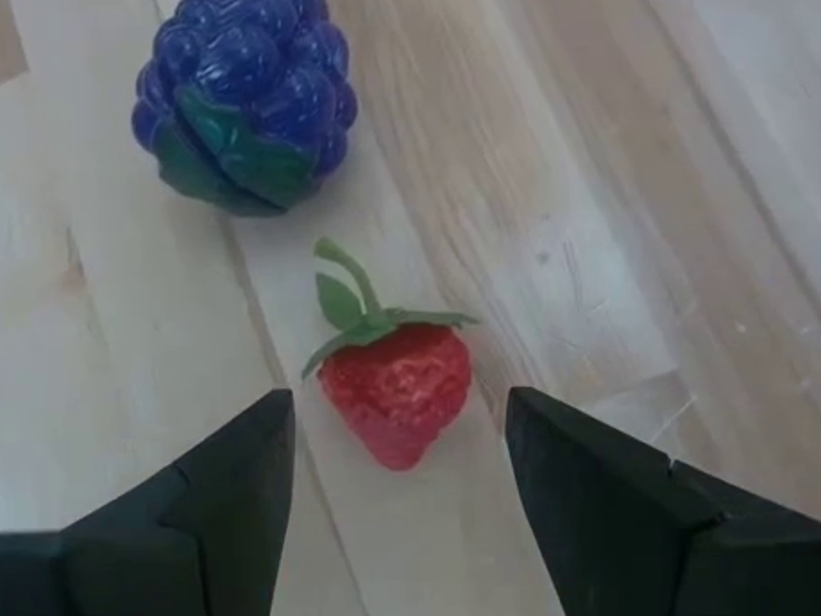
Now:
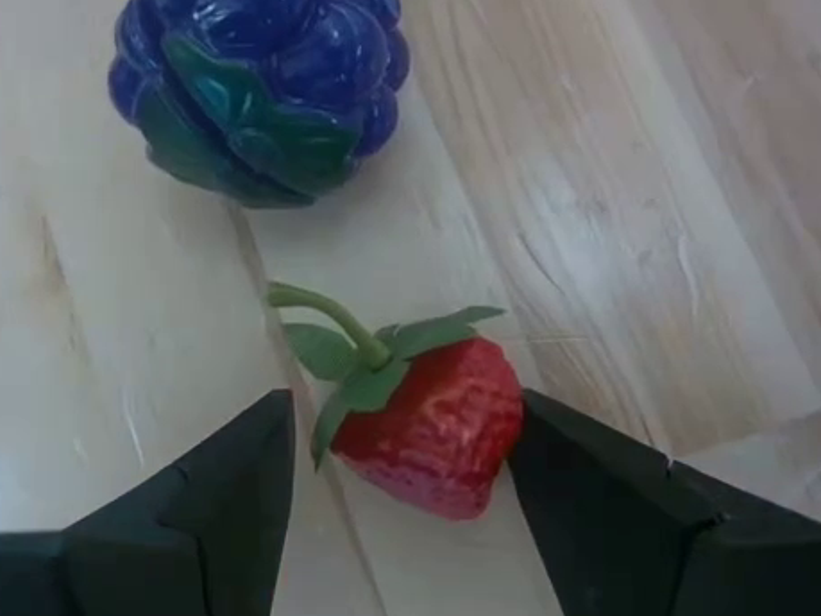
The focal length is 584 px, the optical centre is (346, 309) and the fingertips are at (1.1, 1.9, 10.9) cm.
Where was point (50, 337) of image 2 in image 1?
[72, 325]
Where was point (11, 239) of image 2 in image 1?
[41, 244]
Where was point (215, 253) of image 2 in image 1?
[207, 255]
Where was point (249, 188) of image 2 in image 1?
[237, 201]
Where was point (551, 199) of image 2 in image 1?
[471, 213]
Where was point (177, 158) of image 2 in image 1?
[183, 177]
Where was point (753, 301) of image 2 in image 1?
[624, 290]
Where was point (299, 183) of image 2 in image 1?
[275, 197]
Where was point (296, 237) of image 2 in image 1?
[271, 241]
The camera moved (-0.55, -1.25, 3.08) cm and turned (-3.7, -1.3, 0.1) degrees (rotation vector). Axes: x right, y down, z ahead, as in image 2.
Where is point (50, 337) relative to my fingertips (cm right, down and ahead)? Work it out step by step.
In image 1: (72, 325)
Lens distortion: small
Without the rotation = (72, 325) rotated by (3.7, 1.3, -0.1) degrees = (88, 288)
Parallax in y = 288 - 337 = -49 px
Pixels from centre = 288 - 309 = -21 px
Depth = (focal length * move down - pixels from centre * move ahead) / parallax = (584 * (-1.25) - (-21) * 3.08) / (-49) = (-730 - (-64.68)) / (-49) = -665.32 / (-49) = 13.6 cm
Right of the camera = (x - centre x) * depth / focal length = (50 - 346) * 13.6 / 584 = -6.9 cm
Down from the camera = (y - centre y) * depth / focal length = (337 - 309) * 13.6 / 584 = 0.7 cm
From the fingertips = (right, down, depth) - fingertips = (-6.9, 0.7, 13.6) - (1.1, 1.9, 10.9) = (-8.0, -1.2, 2.7) cm
Is that point where the fingertips would close? no
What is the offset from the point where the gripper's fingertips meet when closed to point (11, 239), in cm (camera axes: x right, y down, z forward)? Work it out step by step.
In image 1: (41, 244)
Lens distortion: small
Without the rotation = (41, 244) rotated by (3.7, 1.3, -0.1) degrees = (55, 207)
Parallax in x = 55 - 11 = 44 px
Pixels from centre = 55 - 346 = -291 px
Depth = (focal length * move right - pixels from centre * move ahead) / parallax = (584 * (-0.55) - (-291) * 3.08) / 44 = (-321.2 - (-896.28)) / 44 = 575.08 / 44 = 13.1 cm
Right of the camera = (x - centre x) * depth / focal length = (11 - 346) * 13.1 / 584 = -7.5 cm
Down from the camera = (y - centre y) * depth / focal length = (239 - 309) * 13.1 / 584 = -1.6 cm
From the fingertips = (right, down, depth) - fingertips = (-7.5, -1.6, 13.1) - (1.1, 1.9, 10.9) = (-8.6, -3.5, 2.2) cm
Is that point where the fingertips would close? no
